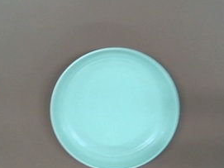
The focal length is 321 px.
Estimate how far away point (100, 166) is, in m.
0.522
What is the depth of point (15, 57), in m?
0.499
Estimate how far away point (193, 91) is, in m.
0.510
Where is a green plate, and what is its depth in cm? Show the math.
Pixel: (115, 109)
Edge pixels: (49, 109), (179, 109)
Apparent size = 179 - 49 = 130 px
Actual size ≈ 20.0 cm
Depth = focal length · actual size / apparent size = 321 · 20.0 / 130 = 49.4 cm
